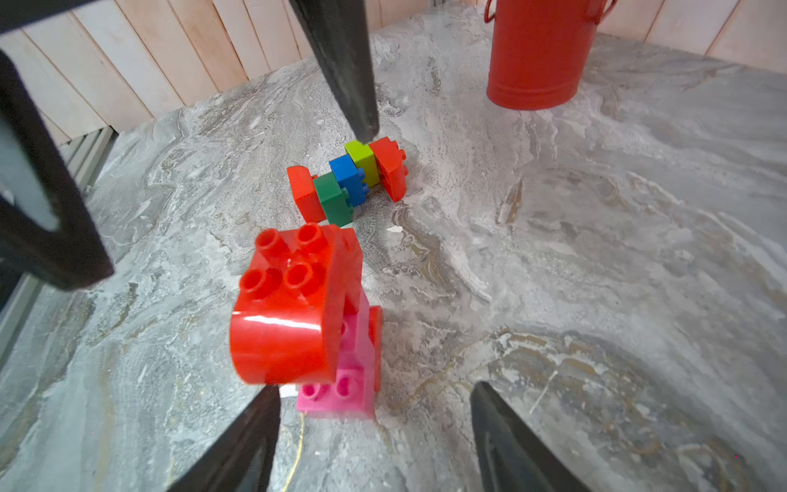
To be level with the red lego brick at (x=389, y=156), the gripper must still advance 18.3 cm.
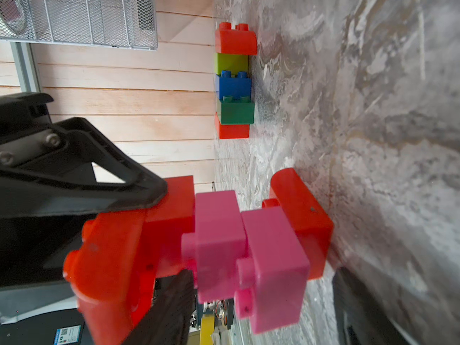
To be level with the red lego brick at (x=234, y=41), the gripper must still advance 16.1 cm.
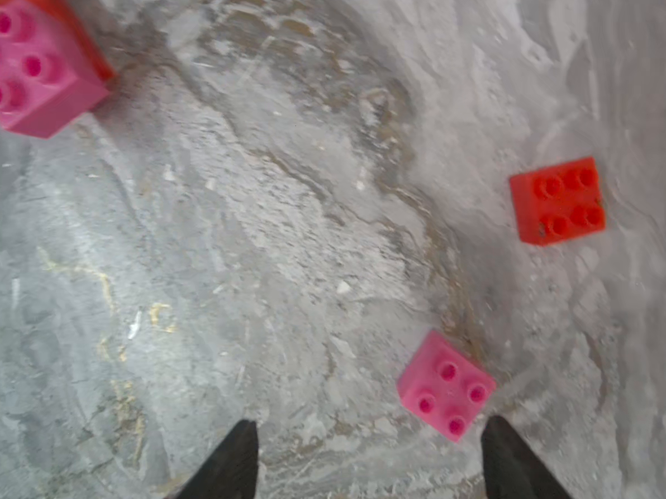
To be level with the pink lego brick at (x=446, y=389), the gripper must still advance 5.7 cm.
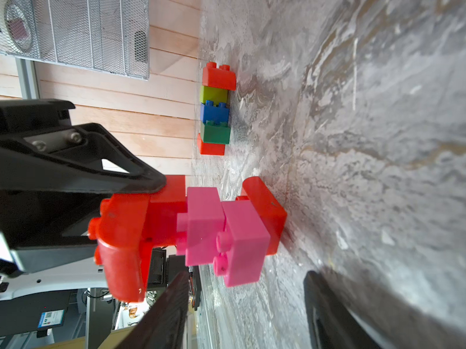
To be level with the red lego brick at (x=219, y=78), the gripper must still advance 17.6 cm.
